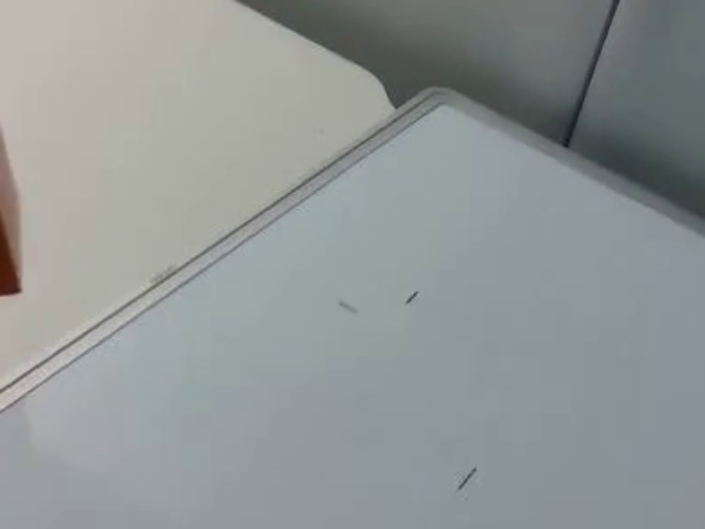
Question: Is the spot at (285,348) out past 400 mm from the camera? Write 1 for yes and 0 for no.
Answer: 1

Question: Would you say the spot at (319,103) sits under 500 mm away from the camera? Write 1 for yes and 0 for no.
Answer: 0

Question: Tell me by how much the spot at (662,283) is farther from the camera than the spot at (184,432). Use mm.
Answer: Approx. 148 mm.

Question: camera to the spot at (207,385) distance pls
Use mm.
Answer: Approx. 587 mm.

Question: depth from camera for the spot at (0,233)
Use mm.
Answer: Approx. 314 mm.

Question: Find the depth of the spot at (382,20). Use mm.
Answer: Approx. 885 mm.

